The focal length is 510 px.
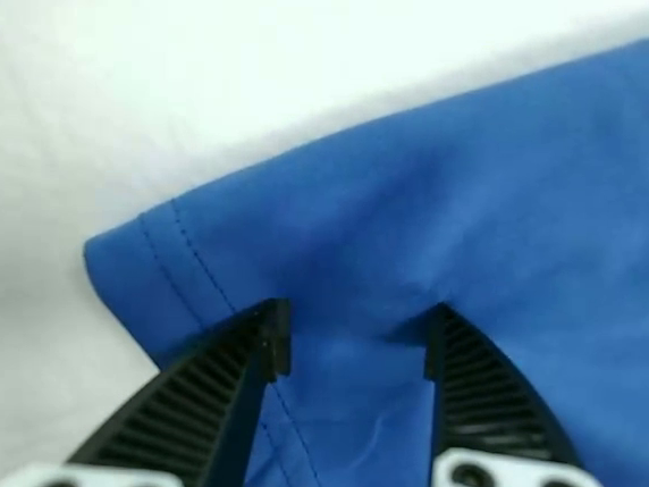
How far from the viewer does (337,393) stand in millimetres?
144

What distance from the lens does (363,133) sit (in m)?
0.120

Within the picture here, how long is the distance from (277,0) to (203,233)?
0.189 ft

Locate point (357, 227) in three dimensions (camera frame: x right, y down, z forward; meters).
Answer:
(0.008, -0.004, 0.126)

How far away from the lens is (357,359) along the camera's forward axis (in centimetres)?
14.1

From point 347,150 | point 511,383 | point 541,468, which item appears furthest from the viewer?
point 347,150

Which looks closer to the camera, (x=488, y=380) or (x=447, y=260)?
(x=488, y=380)

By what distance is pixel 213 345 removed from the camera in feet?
0.360

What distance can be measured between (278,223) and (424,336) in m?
0.050

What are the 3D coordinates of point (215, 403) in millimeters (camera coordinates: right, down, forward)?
(-20, 30, 95)

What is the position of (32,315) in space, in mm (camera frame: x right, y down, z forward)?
(-77, 19, 134)

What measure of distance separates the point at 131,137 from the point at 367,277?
0.224 ft

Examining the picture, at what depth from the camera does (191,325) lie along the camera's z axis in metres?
0.130

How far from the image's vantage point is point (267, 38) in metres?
0.123

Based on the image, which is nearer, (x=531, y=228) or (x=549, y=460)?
(x=549, y=460)

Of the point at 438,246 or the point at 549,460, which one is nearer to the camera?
the point at 549,460

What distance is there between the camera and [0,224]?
0.411 feet

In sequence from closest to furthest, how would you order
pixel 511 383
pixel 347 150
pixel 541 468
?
1. pixel 541 468
2. pixel 511 383
3. pixel 347 150

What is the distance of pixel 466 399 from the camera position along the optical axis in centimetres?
9.5

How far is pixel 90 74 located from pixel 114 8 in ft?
0.052

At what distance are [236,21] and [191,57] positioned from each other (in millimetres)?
14

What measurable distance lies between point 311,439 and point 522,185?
0.090 m

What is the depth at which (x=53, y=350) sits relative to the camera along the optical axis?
0.138 meters
